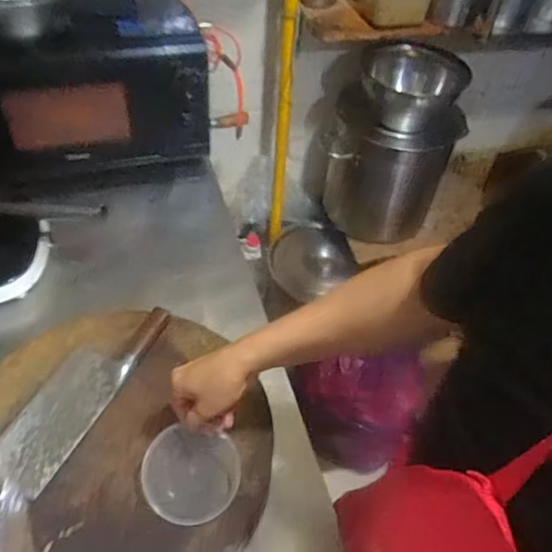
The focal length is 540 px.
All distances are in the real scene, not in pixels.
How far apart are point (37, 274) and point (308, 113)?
3.071 feet

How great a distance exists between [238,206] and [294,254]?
0.768ft

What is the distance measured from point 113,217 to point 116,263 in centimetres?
9.7

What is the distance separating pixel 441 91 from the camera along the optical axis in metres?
1.337

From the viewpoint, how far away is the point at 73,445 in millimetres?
698

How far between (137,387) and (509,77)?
157.1 cm

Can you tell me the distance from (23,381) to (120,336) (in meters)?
0.152

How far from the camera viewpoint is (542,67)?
5.632ft

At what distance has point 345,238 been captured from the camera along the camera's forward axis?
5.412 feet

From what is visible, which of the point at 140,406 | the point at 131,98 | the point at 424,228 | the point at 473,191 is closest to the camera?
the point at 140,406

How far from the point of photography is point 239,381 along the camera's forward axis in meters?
0.601

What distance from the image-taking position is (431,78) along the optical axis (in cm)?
145.5

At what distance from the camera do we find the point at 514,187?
73.28 inches

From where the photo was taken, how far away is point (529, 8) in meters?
1.333

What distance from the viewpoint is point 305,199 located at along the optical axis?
5.791 ft

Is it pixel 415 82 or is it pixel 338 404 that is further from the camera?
pixel 415 82

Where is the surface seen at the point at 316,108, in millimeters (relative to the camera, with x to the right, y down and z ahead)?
(118, -488, 1572)

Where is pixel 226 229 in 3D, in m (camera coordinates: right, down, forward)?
(-0.103, -0.097, 1.119)

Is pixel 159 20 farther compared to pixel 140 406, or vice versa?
pixel 159 20

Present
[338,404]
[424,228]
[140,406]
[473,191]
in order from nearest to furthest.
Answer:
[140,406] < [338,404] < [424,228] < [473,191]

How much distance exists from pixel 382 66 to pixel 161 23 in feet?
2.019

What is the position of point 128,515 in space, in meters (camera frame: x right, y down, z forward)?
(-0.179, 0.290, 0.652)

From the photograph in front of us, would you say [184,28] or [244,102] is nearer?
[184,28]
